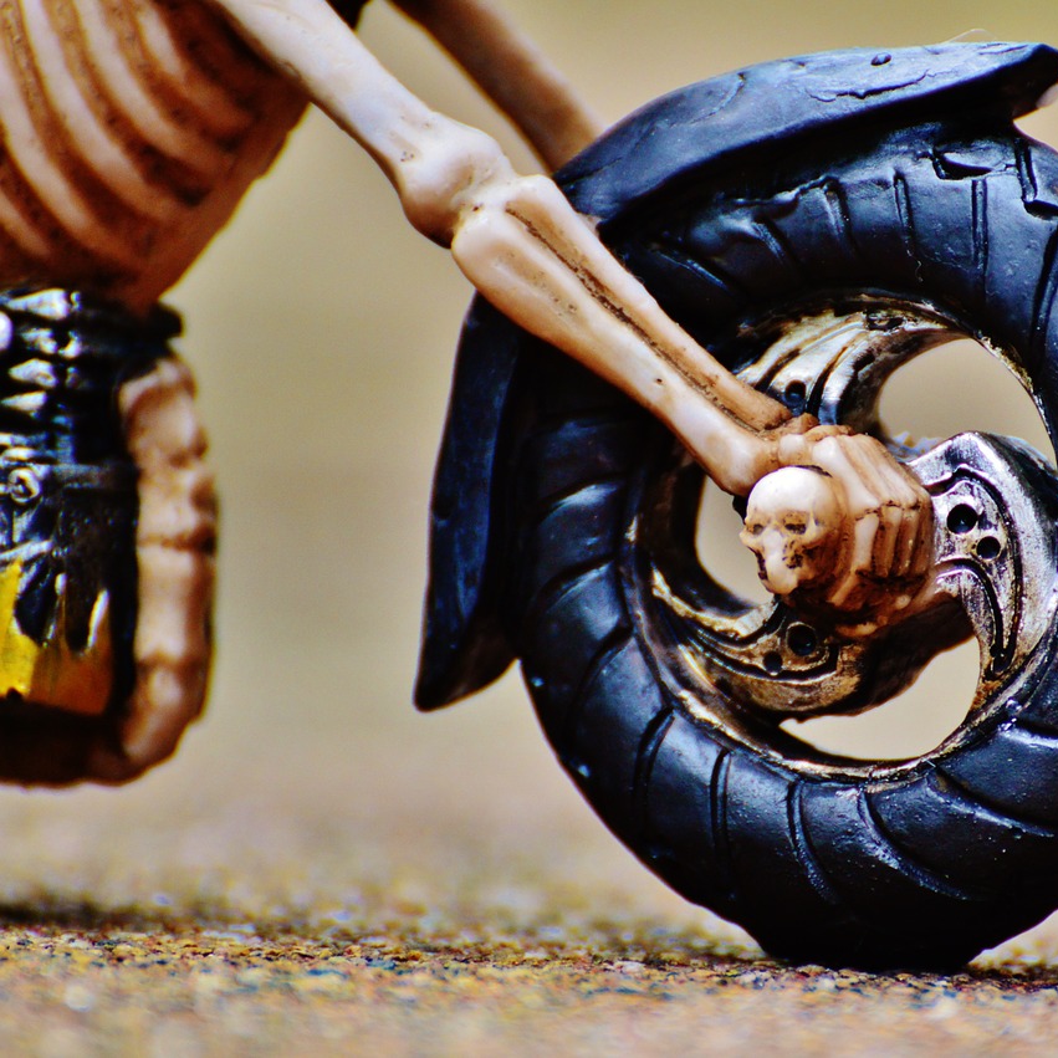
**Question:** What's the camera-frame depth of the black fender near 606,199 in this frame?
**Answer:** Looking through the camera, the black fender near 606,199 is about 15.3 centimeters away.

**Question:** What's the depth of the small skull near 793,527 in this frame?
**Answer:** Looking through the camera, the small skull near 793,527 is about 14.0 centimeters away.

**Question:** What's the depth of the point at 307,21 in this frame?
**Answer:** Looking through the camera, the point at 307,21 is about 15.3 centimeters away.

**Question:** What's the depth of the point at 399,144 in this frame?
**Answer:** Looking through the camera, the point at 399,144 is about 15.0 centimeters away.

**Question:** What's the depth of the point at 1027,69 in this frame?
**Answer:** Looking through the camera, the point at 1027,69 is about 14.4 centimeters away.

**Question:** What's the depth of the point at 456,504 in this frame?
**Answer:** Looking through the camera, the point at 456,504 is about 15.3 centimeters away.

